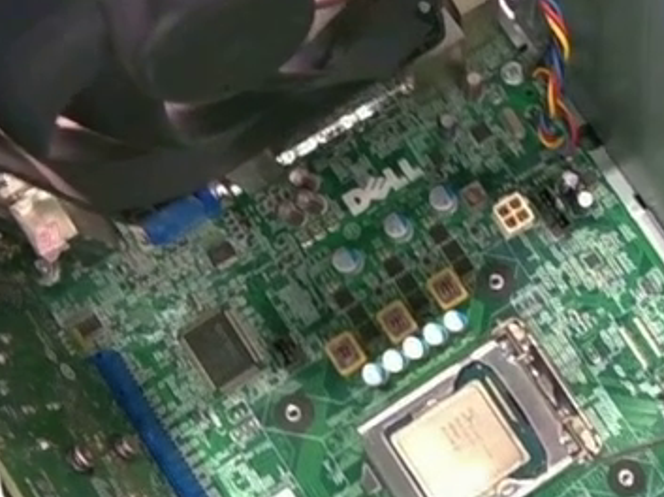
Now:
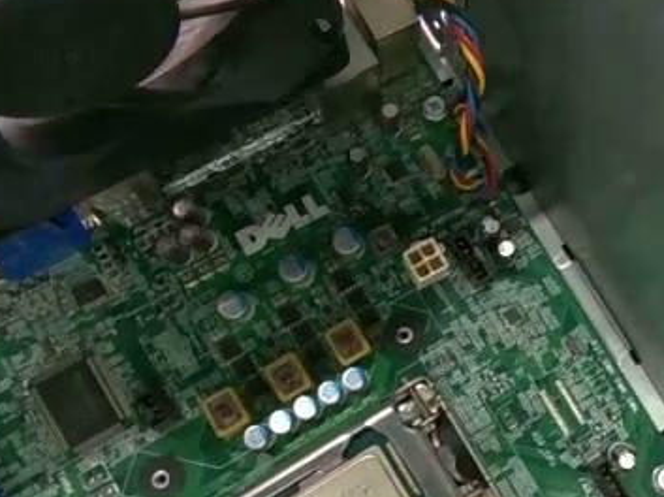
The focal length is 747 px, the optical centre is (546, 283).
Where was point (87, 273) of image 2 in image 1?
[218, 237]
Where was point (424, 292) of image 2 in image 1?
[511, 242]
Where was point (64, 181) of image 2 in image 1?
[212, 157]
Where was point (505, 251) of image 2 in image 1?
[584, 201]
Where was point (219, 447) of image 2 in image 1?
[340, 384]
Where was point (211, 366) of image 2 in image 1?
[329, 314]
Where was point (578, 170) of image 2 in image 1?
[650, 124]
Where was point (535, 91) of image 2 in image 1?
[608, 53]
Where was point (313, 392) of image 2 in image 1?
[419, 334]
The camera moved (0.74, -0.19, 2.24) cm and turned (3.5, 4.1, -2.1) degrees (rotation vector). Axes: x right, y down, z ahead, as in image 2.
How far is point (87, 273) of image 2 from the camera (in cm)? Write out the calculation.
Match in image 1: (218, 237)
Lens distortion: small
With the camera's turn undone = (218, 237) rotated by (-3.5, -4.1, 2.1) degrees = (154, 269)
Shift in x = 154 - 87 = 67 px
Pixels from centre = 154 - 546 = -392 px
Depth = (focal length * move right - pixels from centre * move ahead) / shift = (747 * 0.74 - (-392) * 2.24) / 67 = (552.78 - (-878.08)) / 67 = 1430.86 / 67 = 21.4 cm
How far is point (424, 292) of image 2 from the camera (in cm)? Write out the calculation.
Match in image 1: (511, 242)
Lens distortion: small
With the camera's turn undone = (511, 242) rotated by (-3.5, -4.1, 2.1) degrees = (458, 285)
Shift in x = 458 - 424 = 34 px
Pixels from centre = 458 - 546 = -88 px
Depth = (focal length * move right - pixels from centre * move ahead) / shift = (747 * 0.74 - (-88) * 2.24) / 34 = (552.78 - (-197.12)) / 34 = 749.9 / 34 = 22.1 cm
